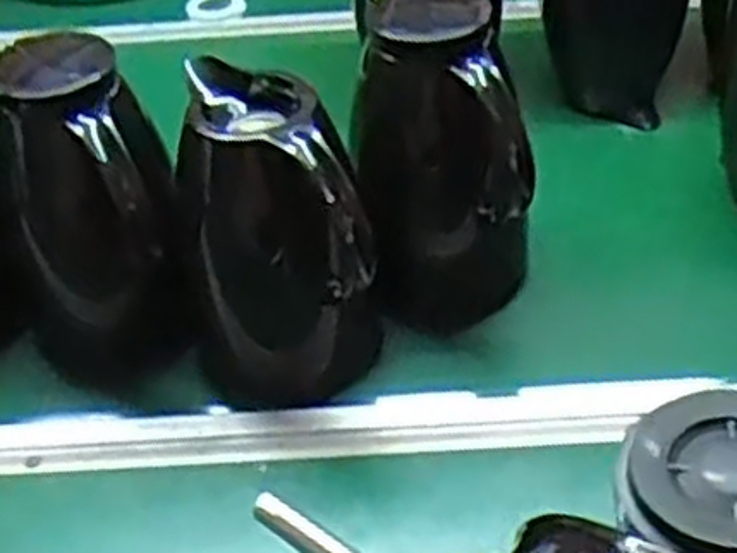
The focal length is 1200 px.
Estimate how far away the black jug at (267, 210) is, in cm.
77.8
